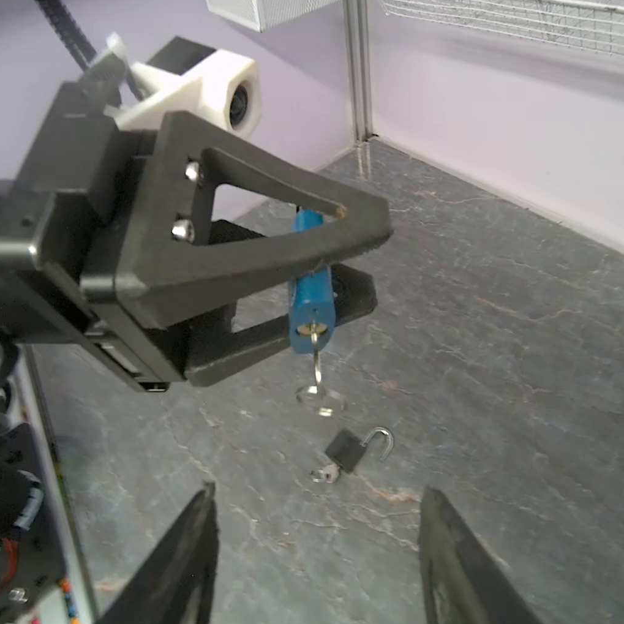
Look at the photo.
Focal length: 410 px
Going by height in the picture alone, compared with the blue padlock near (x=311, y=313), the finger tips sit lower.
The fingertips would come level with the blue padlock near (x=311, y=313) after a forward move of 2 inches.
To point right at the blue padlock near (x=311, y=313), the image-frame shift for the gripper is up.
